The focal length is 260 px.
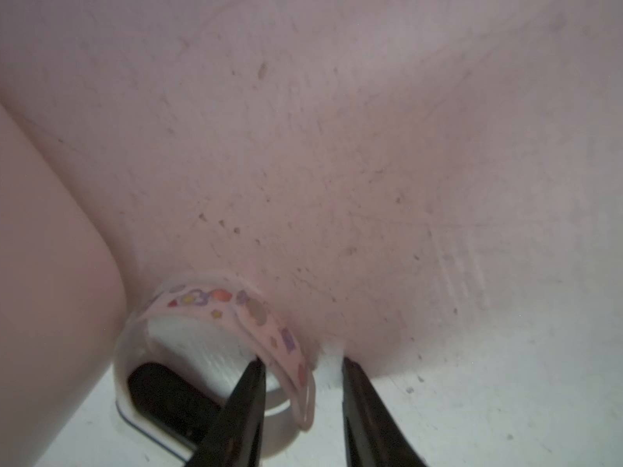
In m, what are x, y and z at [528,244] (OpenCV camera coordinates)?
(0.062, 0.003, 0.078)

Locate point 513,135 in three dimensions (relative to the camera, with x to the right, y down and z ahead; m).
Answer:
(0.051, -0.023, 0.068)

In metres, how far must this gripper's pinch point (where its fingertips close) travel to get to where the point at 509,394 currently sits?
0.075

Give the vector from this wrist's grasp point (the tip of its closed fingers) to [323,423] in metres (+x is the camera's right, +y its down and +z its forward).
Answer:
(0.009, 0.022, 0.010)

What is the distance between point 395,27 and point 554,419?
134mm

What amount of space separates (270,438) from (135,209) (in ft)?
0.278

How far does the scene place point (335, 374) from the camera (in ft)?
0.318

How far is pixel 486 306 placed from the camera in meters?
0.086

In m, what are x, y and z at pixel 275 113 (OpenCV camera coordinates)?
(-0.010, -0.029, 0.067)

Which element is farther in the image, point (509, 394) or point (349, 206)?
point (509, 394)

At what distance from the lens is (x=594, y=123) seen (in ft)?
0.218

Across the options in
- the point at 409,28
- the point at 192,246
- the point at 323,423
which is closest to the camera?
the point at 409,28

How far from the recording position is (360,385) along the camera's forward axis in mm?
81

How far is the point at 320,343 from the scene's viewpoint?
0.303ft

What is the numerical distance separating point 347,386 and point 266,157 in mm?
72

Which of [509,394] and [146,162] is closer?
[146,162]

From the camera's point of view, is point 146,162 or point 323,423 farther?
point 323,423

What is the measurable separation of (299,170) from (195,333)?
0.066m

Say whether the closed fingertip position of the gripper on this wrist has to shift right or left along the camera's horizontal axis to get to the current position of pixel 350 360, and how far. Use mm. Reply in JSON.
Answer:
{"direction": "right", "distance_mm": 17}

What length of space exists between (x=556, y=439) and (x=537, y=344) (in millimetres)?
44

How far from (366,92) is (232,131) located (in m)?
0.036

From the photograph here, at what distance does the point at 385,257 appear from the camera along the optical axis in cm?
8.1

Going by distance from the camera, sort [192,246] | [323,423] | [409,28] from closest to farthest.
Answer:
[409,28]
[192,246]
[323,423]

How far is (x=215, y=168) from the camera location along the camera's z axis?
7.2 cm

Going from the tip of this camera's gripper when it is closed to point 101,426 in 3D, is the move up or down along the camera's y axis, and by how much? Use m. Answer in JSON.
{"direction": "down", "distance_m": 0.030}

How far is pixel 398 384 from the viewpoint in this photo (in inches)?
3.85

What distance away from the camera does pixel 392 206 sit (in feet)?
0.248
